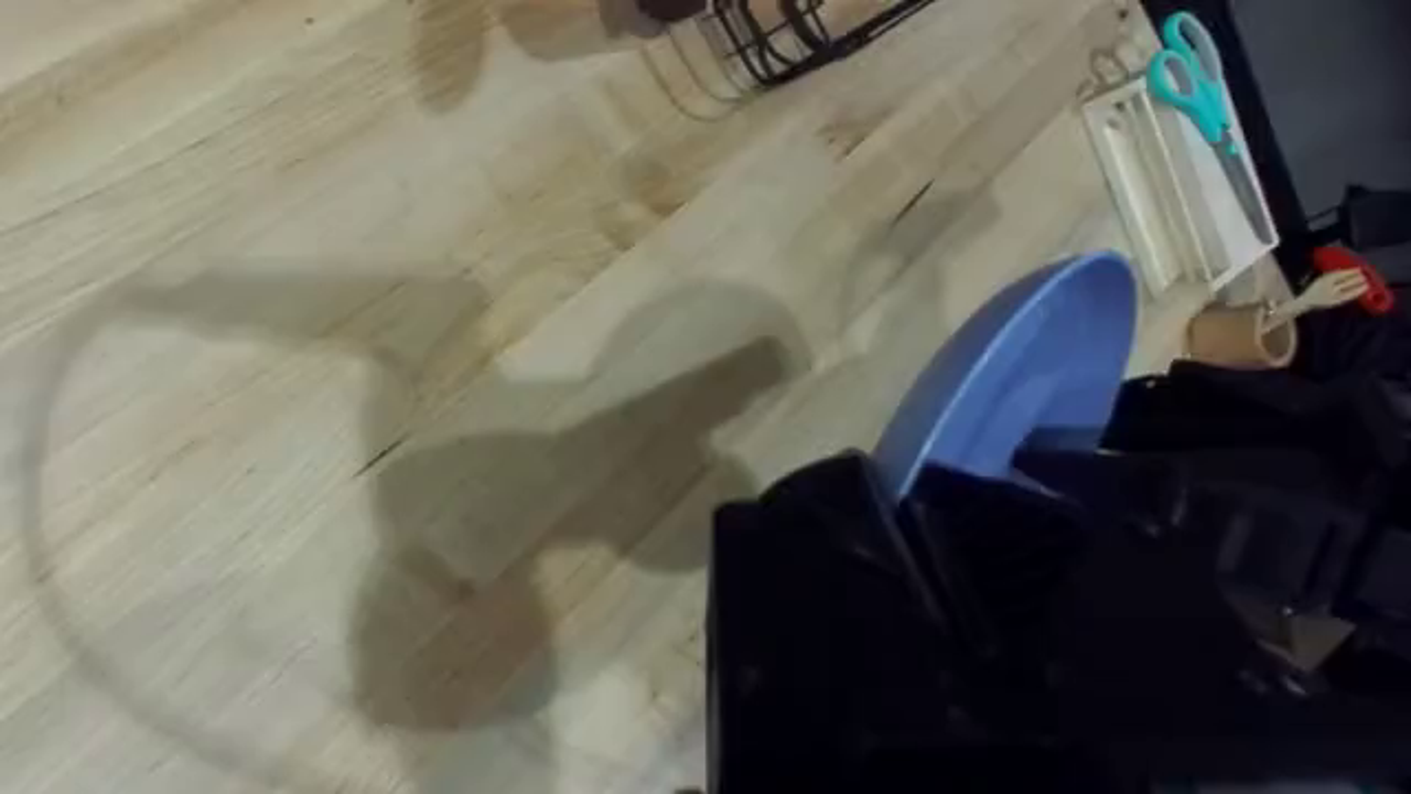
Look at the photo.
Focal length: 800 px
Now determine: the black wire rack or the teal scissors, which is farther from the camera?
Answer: Probably the teal scissors.
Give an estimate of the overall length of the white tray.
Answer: About 21 cm, I think.
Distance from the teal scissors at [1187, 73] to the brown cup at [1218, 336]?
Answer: Somewhere around 23 cm.
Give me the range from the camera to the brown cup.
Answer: Roughly 72 cm.
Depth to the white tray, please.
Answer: The white tray sits about 68 cm away.
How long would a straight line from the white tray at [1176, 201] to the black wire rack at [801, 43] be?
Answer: 37 cm
